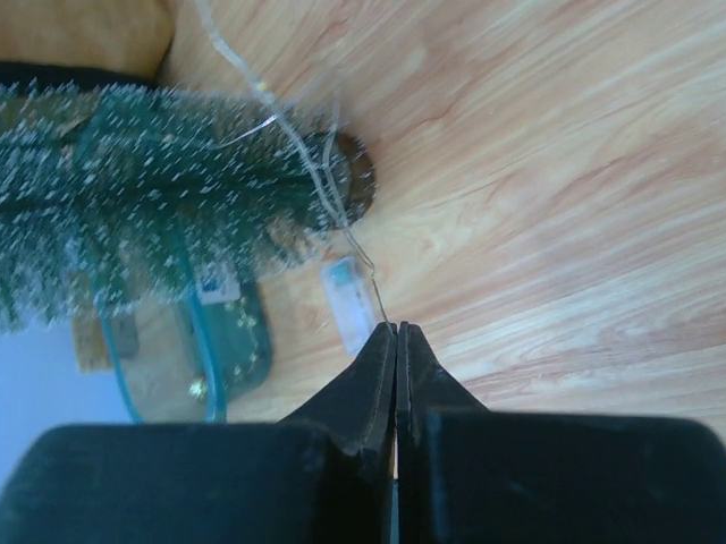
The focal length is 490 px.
Do you think the surface at (701,117) or the surface at (438,278) is closer to the camera? Use a full sentence.
=> Between the surface at (701,117) and the surface at (438,278), the one that comes first in depth is the surface at (701,117).
Which of these is closer to the viewer: the surface at (394,313) or the surface at (699,68)? Use a full sentence.
=> When the surface at (394,313) and the surface at (699,68) are compared by distance to the camera, the closer is the surface at (699,68).
The surface at (570,265) farther than the surface at (701,315) by? In metres, please. Use a full sentence.
=> The distance from the camera to the surface at (570,265) exceeds that to the surface at (701,315) by 0.045m.
